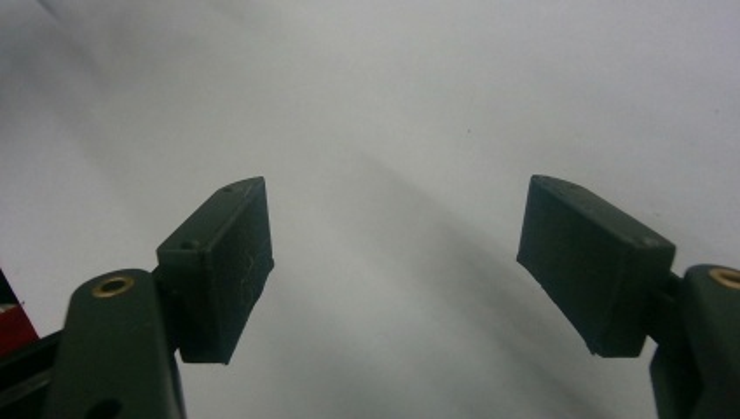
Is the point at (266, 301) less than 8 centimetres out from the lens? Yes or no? no
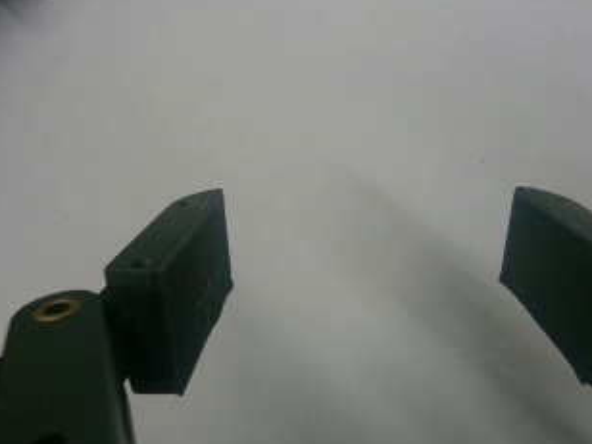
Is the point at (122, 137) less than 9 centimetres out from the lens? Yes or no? no
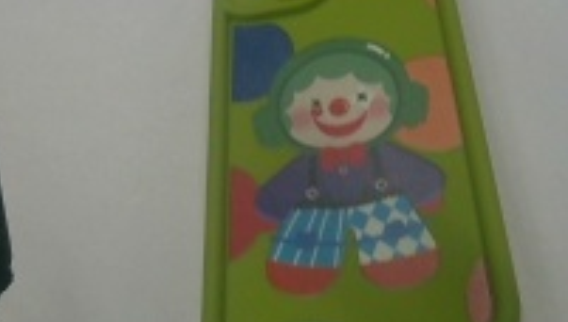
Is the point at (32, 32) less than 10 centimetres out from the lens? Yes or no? no
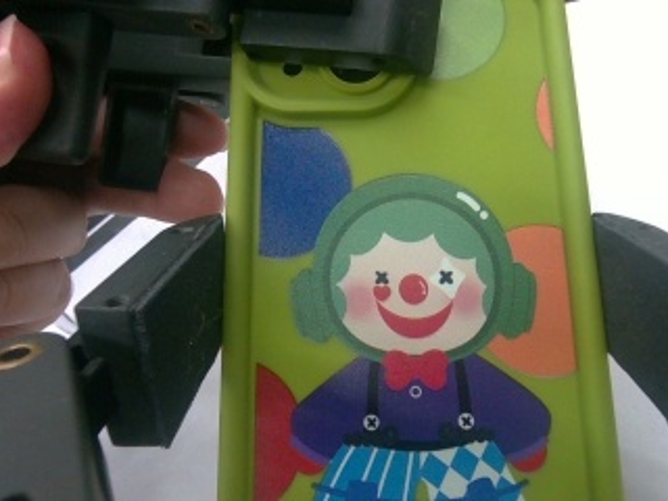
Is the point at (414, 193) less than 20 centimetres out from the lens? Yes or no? yes
